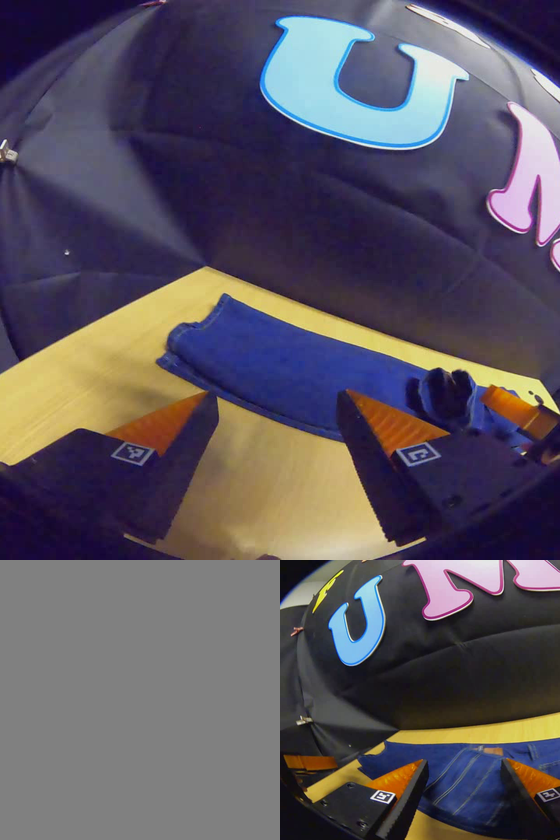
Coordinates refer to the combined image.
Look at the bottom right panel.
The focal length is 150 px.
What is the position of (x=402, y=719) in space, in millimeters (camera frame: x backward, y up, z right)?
(-536, -81, -66)

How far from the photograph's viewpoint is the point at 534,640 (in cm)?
19.3

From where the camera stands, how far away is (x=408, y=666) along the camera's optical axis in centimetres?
38.7

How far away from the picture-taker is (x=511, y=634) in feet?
0.705

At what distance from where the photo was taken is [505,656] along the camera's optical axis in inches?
9.67

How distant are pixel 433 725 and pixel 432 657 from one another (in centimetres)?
25.4

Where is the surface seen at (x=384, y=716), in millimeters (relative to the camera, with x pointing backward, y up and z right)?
(-591, -77, -149)

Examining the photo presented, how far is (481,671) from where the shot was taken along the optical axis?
0.293 m

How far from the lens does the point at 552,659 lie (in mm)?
189

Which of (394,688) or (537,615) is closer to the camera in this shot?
(537,615)

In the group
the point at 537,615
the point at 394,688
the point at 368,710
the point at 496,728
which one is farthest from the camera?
the point at 368,710

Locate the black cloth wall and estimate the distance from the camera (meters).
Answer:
(487,666), 0.280 meters

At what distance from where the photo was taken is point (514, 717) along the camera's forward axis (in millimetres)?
307

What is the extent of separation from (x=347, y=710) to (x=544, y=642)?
876mm

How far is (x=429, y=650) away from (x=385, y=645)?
14.3 centimetres

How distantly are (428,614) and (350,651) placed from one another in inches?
12.81

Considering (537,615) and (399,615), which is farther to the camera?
(399,615)

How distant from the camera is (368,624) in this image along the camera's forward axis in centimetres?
37.0
